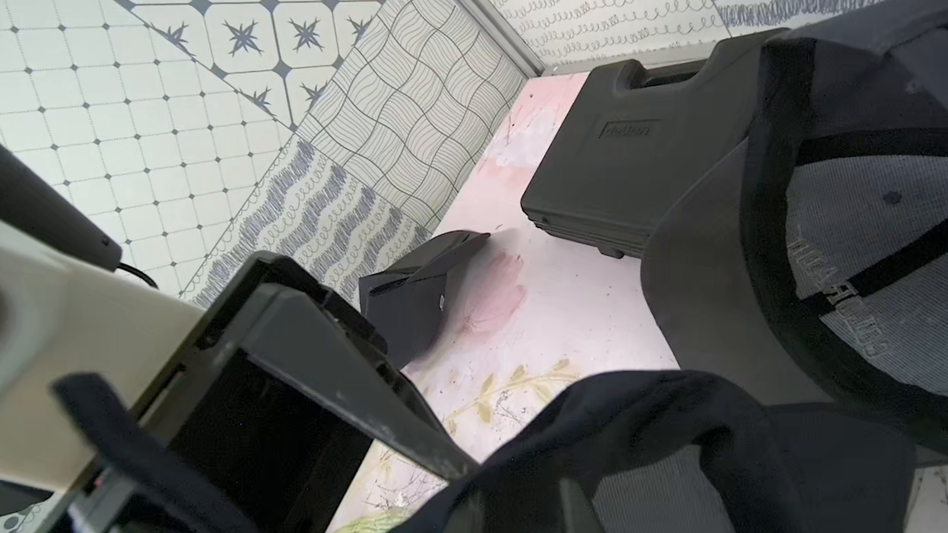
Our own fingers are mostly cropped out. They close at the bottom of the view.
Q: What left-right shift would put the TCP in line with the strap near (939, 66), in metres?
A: Something like 0.16 m right.
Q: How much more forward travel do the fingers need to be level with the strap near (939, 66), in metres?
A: Around 0.12 m to go.
